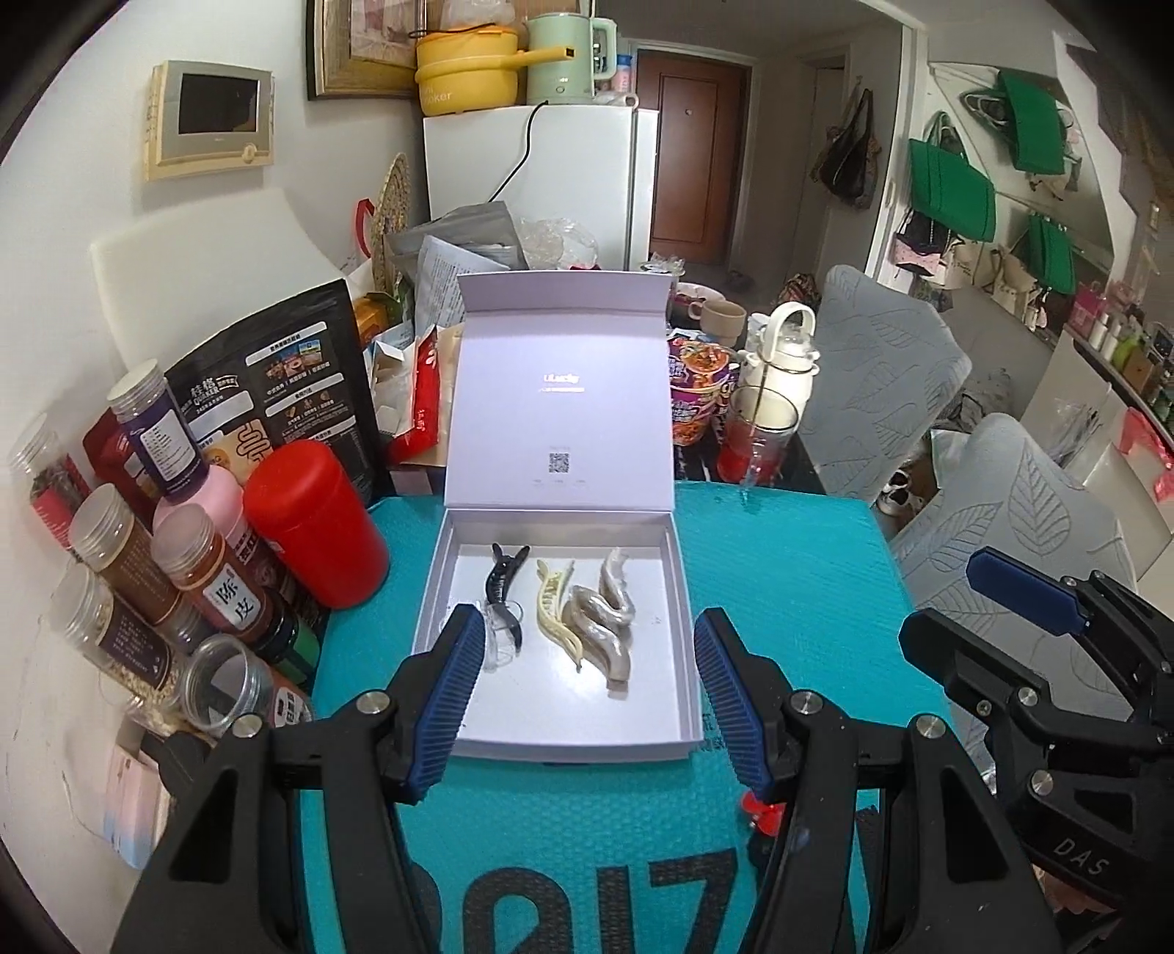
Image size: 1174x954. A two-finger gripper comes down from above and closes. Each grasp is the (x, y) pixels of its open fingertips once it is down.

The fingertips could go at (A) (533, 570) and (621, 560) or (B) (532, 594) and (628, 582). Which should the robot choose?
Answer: B

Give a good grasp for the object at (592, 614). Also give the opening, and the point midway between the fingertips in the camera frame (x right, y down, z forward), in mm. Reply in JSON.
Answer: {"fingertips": [[536, 624], [638, 617]], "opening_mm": 90, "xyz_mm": [3, 109, 386]}

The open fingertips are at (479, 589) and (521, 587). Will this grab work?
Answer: Yes

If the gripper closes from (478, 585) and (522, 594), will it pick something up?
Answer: Yes

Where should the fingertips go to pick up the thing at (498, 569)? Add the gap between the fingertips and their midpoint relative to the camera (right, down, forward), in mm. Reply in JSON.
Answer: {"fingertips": [[478, 594], [520, 594]], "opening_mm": 41, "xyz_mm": [-81, 92, 417]}

